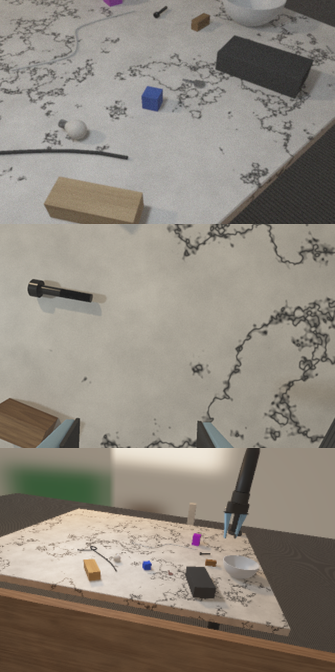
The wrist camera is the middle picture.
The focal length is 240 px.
<question>I need to line up with the bolt. How far sideways? (Unit: metres) Use signs: + is right.</question>
<answer>-0.084</answer>
<question>I need to line up with the block at pixel column 20, row 424. How far sideways? (Unit: metres) Count right as positive.</question>
<answer>-0.094</answer>
<question>Would the bolt remain out ahead of the end effector after it moves 0.14m forward? (Y/N)</question>
<answer>N.</answer>
<question>Estimate how much forward motion is left before the fingertips come level with the block at pixel column 20, row 424. (Unit: metres)</question>
<answer>0.090</answer>
